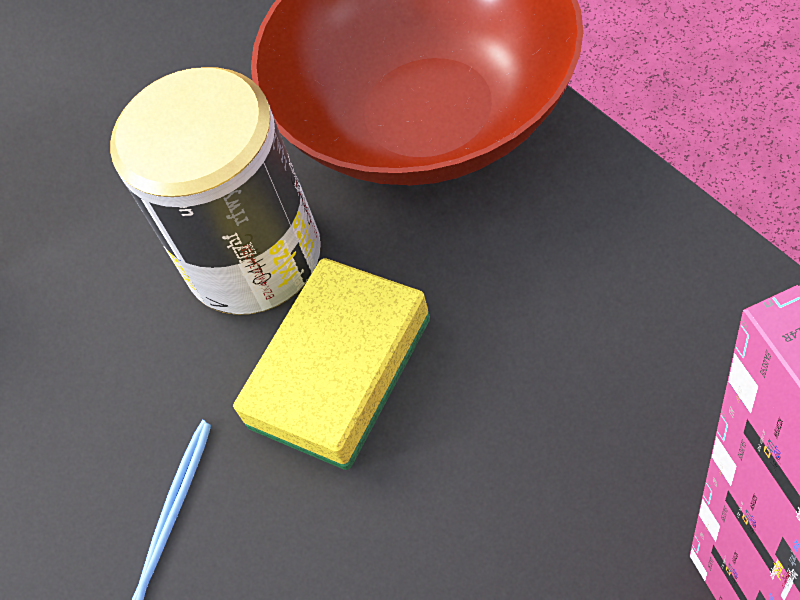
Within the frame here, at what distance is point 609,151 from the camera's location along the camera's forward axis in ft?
1.87

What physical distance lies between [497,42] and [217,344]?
0.761ft

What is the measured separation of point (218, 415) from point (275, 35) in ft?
0.69

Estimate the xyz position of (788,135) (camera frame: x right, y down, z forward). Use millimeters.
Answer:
(584, -247, 1613)

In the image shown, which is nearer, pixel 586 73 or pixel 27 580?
pixel 27 580

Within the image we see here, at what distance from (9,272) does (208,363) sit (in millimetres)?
138

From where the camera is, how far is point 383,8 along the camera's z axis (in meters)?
0.62

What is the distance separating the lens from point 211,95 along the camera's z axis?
48.4 centimetres

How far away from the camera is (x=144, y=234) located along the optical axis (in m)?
0.59

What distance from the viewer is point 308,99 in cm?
59.5

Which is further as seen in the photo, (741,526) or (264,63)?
(264,63)

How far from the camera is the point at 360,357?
1.640 feet

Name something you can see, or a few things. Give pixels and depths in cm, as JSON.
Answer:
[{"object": "can", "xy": [218, 188], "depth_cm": 46.3}, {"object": "sponge", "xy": [334, 362], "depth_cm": 50.1}]

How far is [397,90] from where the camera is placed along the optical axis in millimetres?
610

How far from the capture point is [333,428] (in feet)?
1.58

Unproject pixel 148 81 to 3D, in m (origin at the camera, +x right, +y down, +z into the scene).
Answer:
(-0.153, -0.133, 0.652)

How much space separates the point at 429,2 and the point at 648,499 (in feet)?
1.03

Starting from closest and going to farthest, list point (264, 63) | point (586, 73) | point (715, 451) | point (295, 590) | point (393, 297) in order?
point (715, 451)
point (295, 590)
point (393, 297)
point (264, 63)
point (586, 73)
